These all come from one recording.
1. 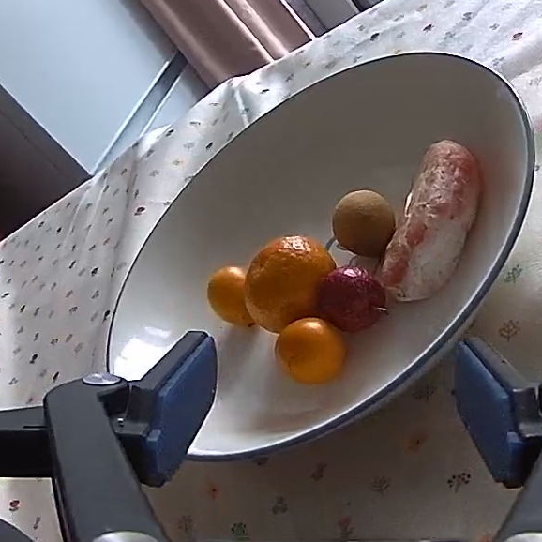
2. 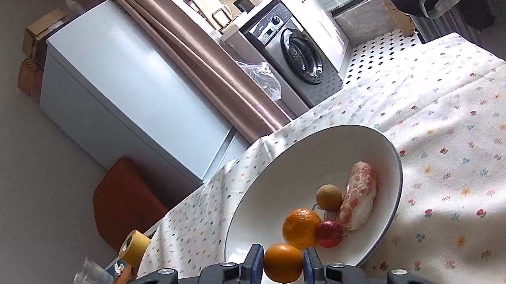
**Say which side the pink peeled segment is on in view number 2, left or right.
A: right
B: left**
A

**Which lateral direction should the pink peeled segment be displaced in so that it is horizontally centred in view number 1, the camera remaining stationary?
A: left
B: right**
A

